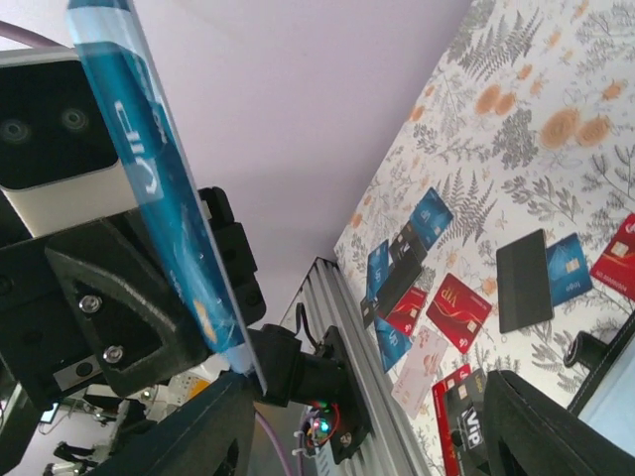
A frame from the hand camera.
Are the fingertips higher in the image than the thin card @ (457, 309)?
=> No.
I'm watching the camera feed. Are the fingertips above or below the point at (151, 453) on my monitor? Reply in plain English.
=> In the photo, the fingertips are above the point at (151, 453).
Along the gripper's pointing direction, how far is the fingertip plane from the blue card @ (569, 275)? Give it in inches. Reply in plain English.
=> About 8.7 inches along the axis.
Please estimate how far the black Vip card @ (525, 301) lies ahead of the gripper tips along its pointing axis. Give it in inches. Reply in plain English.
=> Estimated 9.2 inches.
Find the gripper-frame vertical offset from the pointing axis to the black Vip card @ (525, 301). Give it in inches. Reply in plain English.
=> Move the gripper 5.0 inches down.
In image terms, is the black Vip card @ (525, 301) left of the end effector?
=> No.
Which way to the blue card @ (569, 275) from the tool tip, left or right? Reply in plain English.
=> I'm going with right.
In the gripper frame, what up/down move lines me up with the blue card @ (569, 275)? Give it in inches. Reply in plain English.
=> Shift 3.7 inches down.
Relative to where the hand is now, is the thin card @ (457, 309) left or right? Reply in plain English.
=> It's right for the thin card @ (457, 309).
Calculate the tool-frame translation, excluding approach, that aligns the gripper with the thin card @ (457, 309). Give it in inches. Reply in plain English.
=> Shift 3.3 inches right and 6.9 inches down.
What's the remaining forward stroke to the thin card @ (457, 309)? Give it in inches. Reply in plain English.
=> Something like 11.4 inches.
